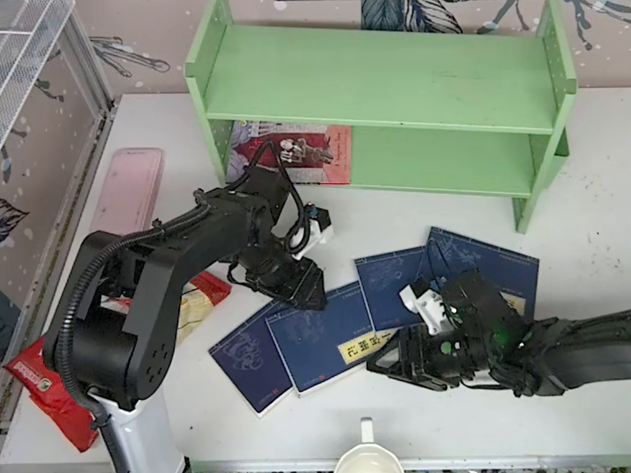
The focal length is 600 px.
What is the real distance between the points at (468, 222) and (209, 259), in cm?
53.6
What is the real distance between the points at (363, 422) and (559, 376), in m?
0.25
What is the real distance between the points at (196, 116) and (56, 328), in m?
0.39
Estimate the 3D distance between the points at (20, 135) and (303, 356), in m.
0.60
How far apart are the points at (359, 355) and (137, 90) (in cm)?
73.3
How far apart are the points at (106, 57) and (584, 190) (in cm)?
95.7
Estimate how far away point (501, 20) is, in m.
1.15
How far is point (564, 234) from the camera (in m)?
1.02
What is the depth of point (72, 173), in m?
1.17
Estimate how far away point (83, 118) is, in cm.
123.6
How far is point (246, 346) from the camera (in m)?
0.89
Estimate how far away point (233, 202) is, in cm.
73.0
